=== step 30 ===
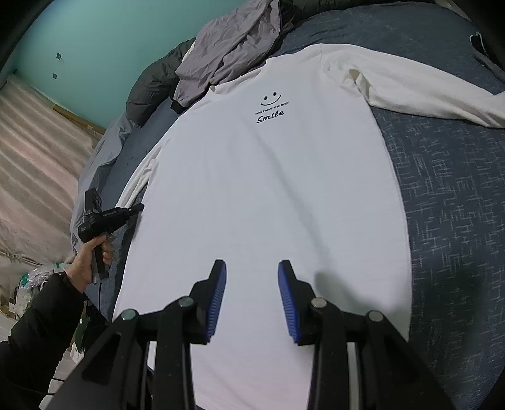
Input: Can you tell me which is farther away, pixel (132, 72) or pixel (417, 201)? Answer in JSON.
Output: {"estimate": "pixel (132, 72)"}
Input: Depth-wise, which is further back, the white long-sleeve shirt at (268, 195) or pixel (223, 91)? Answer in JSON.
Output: {"estimate": "pixel (223, 91)"}
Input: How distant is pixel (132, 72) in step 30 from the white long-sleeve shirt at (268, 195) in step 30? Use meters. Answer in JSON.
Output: {"estimate_m": 1.641}
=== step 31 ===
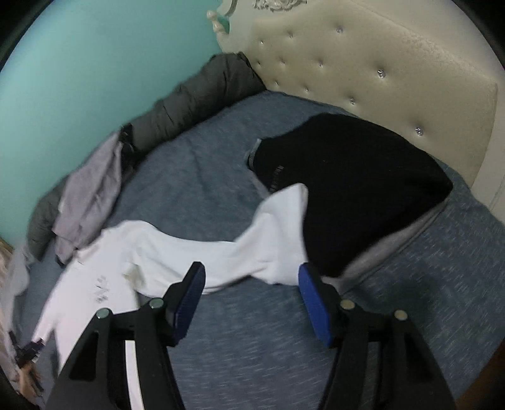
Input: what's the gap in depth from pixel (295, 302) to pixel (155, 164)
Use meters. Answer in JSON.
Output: {"estimate_m": 0.469}
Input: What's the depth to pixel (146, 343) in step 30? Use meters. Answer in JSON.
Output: {"estimate_m": 0.063}
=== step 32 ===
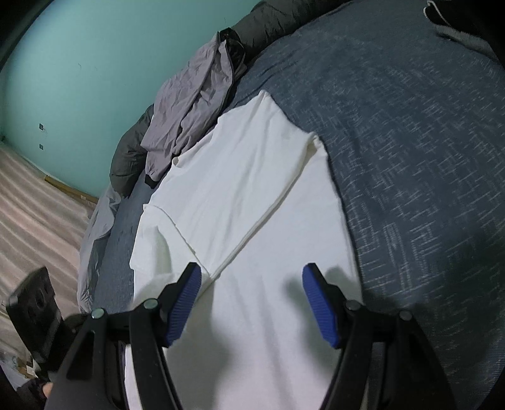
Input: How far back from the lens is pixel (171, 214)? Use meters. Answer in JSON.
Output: {"estimate_m": 0.377}
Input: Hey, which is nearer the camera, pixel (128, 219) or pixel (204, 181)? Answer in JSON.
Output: {"estimate": "pixel (204, 181)"}
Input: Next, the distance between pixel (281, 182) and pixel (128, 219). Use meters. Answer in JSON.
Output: {"estimate_m": 0.812}
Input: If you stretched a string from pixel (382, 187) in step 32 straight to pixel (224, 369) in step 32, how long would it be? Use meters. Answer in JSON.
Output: {"estimate_m": 0.216}
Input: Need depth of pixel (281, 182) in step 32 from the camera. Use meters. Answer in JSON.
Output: {"estimate_m": 0.199}
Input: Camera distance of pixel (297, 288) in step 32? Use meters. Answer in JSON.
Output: {"estimate_m": 0.143}
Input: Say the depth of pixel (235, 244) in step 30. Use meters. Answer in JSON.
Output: {"estimate_m": 0.227}
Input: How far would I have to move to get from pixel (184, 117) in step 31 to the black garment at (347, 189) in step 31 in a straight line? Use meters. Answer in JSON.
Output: {"estimate_m": 0.789}
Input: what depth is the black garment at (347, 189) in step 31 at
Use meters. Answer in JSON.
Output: {"estimate_m": 0.196}
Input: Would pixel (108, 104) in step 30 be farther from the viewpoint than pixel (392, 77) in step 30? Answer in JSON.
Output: {"estimate": true}
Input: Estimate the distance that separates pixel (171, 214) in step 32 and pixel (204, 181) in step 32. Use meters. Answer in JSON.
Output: {"estimate_m": 0.111}
